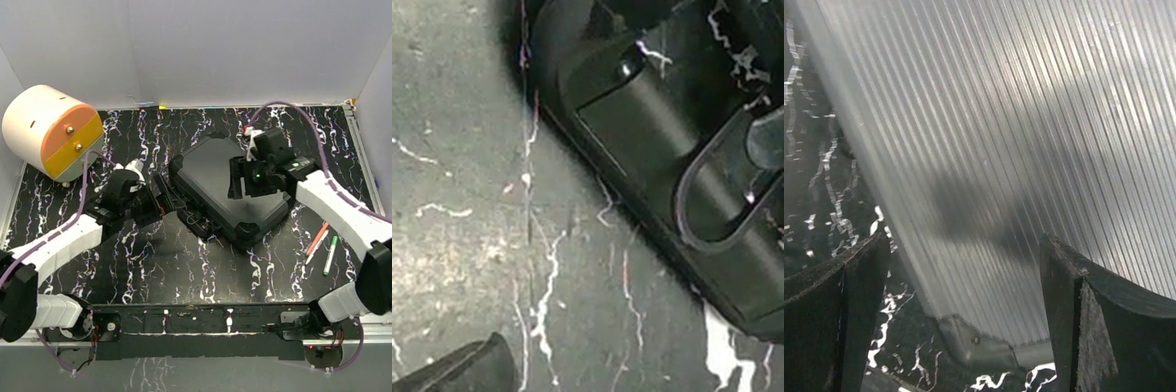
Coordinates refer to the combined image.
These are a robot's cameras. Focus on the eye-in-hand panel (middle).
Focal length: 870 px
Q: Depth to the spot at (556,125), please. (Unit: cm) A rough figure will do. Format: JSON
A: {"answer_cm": 23}
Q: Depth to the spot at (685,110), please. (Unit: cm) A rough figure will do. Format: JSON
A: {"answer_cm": 22}
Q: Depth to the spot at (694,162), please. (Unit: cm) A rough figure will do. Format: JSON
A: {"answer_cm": 22}
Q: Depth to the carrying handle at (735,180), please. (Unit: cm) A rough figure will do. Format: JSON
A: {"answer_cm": 23}
